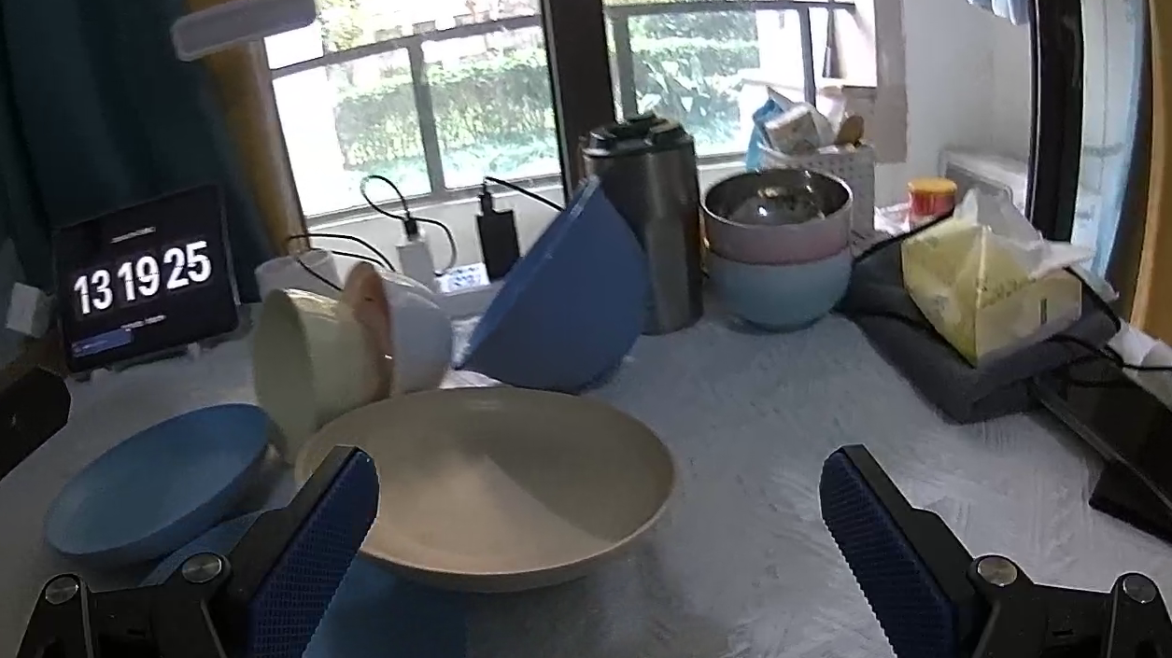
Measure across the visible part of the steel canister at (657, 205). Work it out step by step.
Actual span ~ 16.9 cm
Edge pixels: (626, 117), (698, 319)
Span in the image = sqrt((698 - 626)**2 + (319 - 117)**2) = 214 px
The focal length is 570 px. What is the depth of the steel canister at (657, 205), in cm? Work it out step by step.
Distance = focal length * actual span / span in the image = 570 * 16.9 / 214 = 45.0 cm
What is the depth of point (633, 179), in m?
0.406
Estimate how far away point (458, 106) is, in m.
1.981
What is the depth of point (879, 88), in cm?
192.7
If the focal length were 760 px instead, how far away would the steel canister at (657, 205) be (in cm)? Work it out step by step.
Distance = focal length * actual span / span in the image = 760 * 16.9 / 214 = 60.0 cm
